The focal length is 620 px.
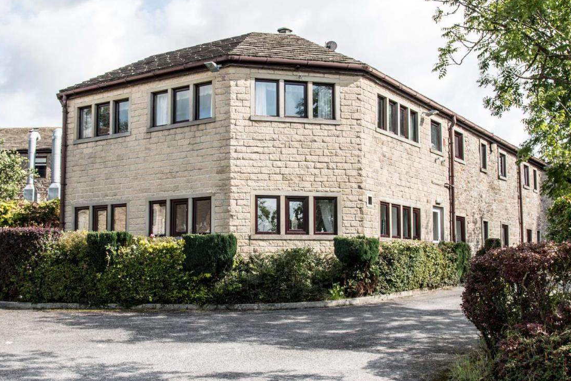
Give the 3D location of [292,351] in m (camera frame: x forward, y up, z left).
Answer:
(8.81, -2.28, -0.10)

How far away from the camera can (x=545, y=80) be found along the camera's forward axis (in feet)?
46.6

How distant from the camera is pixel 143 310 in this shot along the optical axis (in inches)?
546

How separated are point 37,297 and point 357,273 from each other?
302 inches

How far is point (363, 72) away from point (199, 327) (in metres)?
9.89

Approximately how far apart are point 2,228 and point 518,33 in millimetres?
12500

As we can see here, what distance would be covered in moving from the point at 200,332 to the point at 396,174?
10701mm

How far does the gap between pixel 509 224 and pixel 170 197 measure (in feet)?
59.4

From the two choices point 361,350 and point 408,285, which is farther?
point 408,285

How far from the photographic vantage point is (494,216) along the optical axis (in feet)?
91.1

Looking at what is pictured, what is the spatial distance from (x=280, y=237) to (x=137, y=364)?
9244 mm

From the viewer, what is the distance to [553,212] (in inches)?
538

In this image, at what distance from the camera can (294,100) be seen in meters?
17.8

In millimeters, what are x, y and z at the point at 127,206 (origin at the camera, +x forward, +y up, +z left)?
(18911, -471, 4786)

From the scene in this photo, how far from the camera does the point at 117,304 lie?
14.2 metres

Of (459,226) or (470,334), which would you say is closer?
(470,334)

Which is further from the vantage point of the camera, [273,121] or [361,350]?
[273,121]

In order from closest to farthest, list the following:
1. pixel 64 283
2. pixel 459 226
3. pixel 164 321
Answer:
pixel 164 321, pixel 64 283, pixel 459 226

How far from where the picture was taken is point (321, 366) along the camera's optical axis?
308 inches

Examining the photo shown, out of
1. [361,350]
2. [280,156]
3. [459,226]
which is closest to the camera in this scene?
[361,350]

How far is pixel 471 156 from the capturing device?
25.8 metres

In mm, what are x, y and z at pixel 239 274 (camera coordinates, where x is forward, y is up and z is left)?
(14609, -1981, 1081)

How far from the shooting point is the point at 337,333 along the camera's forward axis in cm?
1048
